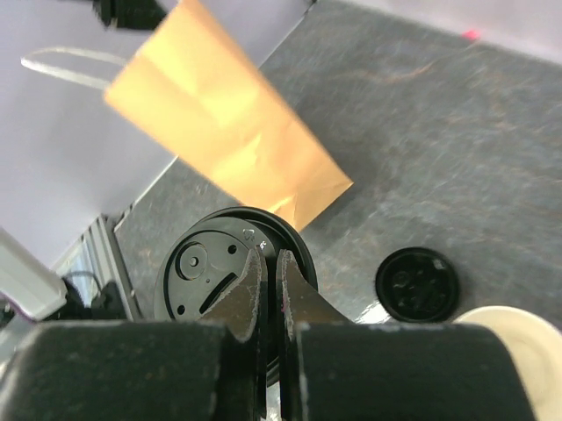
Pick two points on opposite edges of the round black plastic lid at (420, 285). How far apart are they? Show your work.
Physical size: about 8.7 cm
Endpoints: (375, 285), (458, 285)
Size in pixels = 458 - 375 = 83 px
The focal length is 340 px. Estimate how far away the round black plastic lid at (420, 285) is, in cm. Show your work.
Depth = focal length * physical size / size in pixels = 340 * 8.7 / 83 = 35.6 cm
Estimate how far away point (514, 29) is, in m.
0.451
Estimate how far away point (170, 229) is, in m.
0.687
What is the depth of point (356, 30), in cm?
63.7
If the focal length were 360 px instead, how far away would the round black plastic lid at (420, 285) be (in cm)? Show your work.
Depth = focal length * physical size / size in pixels = 360 * 8.7 / 83 = 37.7 cm
